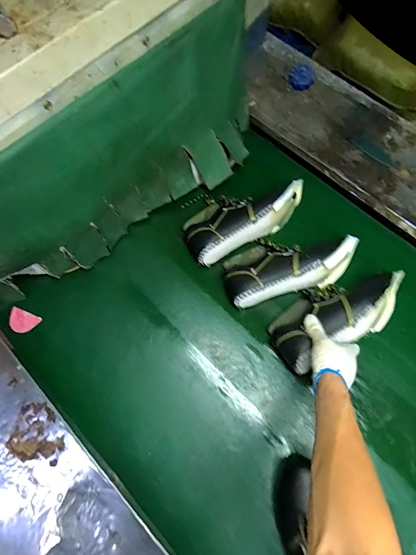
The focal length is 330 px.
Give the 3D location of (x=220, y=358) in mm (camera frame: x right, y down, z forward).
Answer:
(26, 171, 695)

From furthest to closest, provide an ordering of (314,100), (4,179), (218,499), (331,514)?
(314,100)
(218,499)
(4,179)
(331,514)

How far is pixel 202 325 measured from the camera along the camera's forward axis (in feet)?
2.372

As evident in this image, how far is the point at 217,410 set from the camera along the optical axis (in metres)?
0.658

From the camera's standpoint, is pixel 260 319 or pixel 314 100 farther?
pixel 314 100

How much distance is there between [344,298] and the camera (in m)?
0.659

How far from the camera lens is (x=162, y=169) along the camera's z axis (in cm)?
71.5

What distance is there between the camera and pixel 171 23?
0.552 meters

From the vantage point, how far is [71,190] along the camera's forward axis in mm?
604

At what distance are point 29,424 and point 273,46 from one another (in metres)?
1.097

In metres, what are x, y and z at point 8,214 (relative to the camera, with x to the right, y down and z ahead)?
(-0.333, -0.105, 0.549)

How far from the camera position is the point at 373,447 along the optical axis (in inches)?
25.53

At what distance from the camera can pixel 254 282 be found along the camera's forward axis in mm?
676

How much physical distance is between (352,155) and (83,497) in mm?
902

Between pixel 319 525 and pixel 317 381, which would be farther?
pixel 317 381

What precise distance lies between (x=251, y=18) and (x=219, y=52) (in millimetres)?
238

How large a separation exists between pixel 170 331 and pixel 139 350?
79mm

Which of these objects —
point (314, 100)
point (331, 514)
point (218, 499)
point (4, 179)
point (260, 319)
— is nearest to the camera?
point (331, 514)

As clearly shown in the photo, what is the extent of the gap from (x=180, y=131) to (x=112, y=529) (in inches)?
29.66

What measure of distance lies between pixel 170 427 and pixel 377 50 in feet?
5.140

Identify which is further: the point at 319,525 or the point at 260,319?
the point at 260,319

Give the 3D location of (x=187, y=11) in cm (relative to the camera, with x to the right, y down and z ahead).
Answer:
(-3.4, -45.3, 55.9)

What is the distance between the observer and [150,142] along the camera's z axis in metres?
0.658
